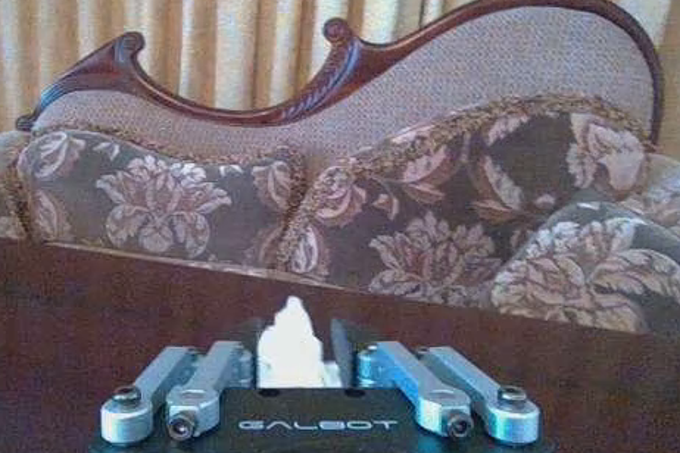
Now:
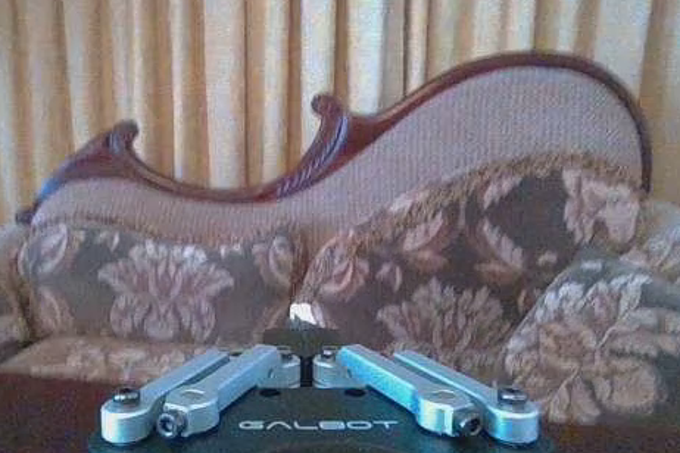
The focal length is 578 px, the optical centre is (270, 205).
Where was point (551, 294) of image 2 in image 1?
[544, 232]
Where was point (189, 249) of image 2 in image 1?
[188, 165]
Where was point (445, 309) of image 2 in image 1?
[438, 243]
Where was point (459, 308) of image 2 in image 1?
[452, 242]
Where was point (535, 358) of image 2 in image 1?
[521, 291]
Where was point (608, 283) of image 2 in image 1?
[603, 223]
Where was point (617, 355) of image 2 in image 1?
[602, 291]
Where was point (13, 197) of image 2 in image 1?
[15, 102]
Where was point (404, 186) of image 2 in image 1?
[409, 117]
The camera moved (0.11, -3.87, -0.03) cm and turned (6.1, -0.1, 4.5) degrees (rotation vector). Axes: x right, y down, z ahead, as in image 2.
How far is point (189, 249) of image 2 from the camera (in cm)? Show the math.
Match in image 1: (188, 165)
Lens distortion: small
Without the rotation = (188, 165) rotated by (-6.1, 0.1, -4.5) degrees = (189, 233)
Parallax in y = 233 - 249 = -16 px
Pixels from centre = 233 - 205 = 28 px
Depth = (focal length * move down - pixels from centre * move ahead) / parallax = (578 * (-3.87) - 28 * (-0.03)) / (-16) = (-2236.86 - (-0.84)) / (-16) = -2236.02 / (-16) = 139.8 cm
